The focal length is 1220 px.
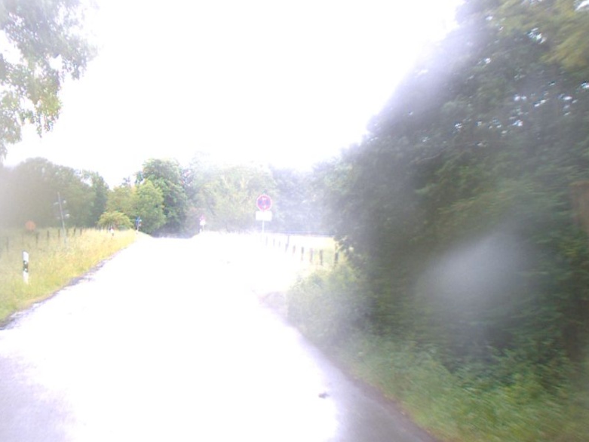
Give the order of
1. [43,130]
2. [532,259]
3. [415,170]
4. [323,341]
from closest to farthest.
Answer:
[532,259] < [415,170] < [323,341] < [43,130]

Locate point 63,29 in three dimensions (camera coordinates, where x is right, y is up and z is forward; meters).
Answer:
(-3.54, 2.81, 18.48)

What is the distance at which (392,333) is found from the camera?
14.9 m

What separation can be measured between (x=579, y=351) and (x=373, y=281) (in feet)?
18.4

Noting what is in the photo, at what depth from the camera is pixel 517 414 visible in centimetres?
901

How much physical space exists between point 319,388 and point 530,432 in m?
3.63

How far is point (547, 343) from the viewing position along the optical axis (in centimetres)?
1138

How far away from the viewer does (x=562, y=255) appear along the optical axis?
11.3 m

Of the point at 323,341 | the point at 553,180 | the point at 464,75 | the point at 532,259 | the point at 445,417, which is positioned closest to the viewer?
the point at 445,417

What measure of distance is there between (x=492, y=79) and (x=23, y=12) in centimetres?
732

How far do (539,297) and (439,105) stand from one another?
2.74 metres

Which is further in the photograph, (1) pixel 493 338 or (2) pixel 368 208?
(2) pixel 368 208

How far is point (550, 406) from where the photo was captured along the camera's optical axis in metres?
9.88

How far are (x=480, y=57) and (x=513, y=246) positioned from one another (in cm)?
295

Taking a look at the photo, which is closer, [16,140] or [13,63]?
[13,63]

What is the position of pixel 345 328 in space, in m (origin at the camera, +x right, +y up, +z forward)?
(0.64, -1.31, 15.70)

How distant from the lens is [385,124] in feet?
46.2

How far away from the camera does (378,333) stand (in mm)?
15627

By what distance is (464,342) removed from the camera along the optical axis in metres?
12.2

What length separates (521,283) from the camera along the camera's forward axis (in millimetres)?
11681

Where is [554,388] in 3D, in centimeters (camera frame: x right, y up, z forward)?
(233, -143, 1117)

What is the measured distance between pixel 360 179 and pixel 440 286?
226 centimetres

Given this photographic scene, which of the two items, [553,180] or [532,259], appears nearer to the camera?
[532,259]
